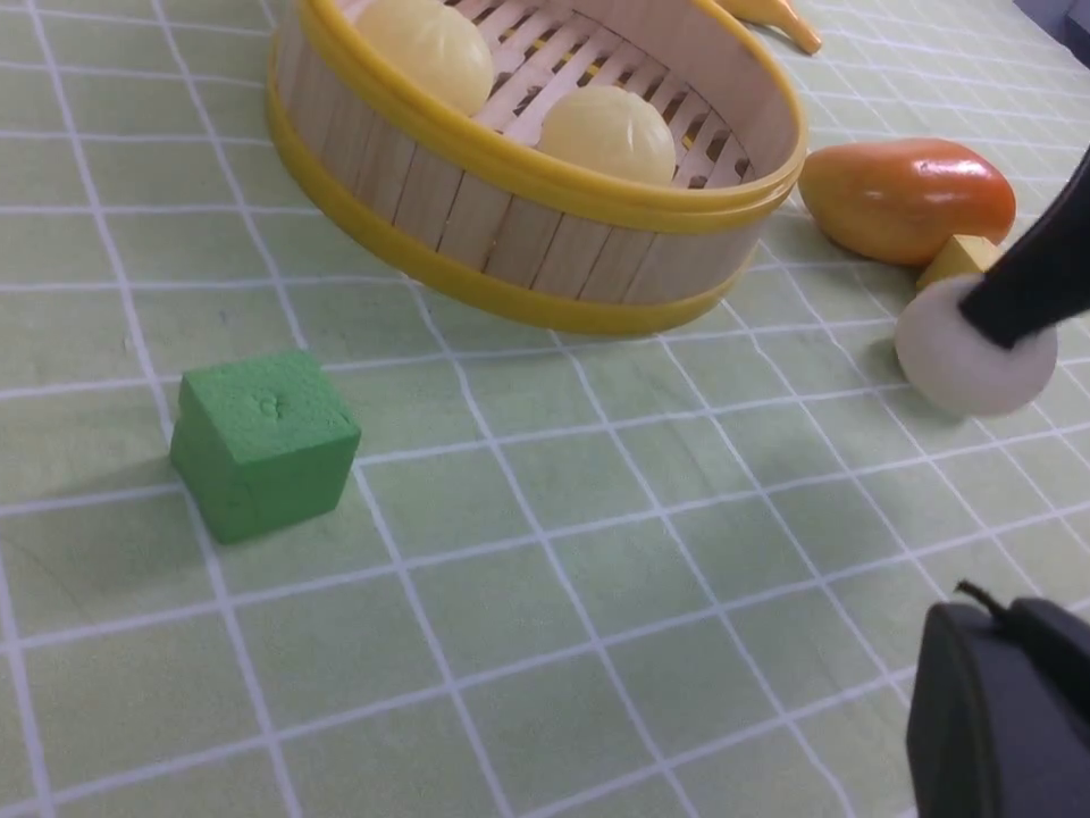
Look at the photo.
<question>Would a 40 mm slot accommodate the mango widthwise? Answer yes or no.</question>
<answer>No</answer>
<question>The length of the mango is what? Give it in millimeters. Reply in plain English.</question>
<answer>The estimate for the length of the mango is 107 mm.</answer>
